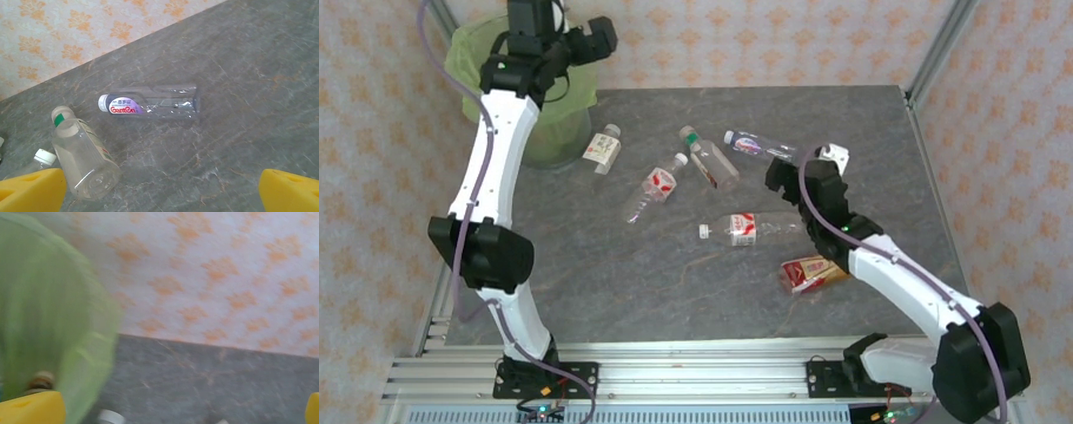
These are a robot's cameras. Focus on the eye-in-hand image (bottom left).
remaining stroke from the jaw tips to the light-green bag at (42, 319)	203 mm
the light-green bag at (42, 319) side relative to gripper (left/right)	Left
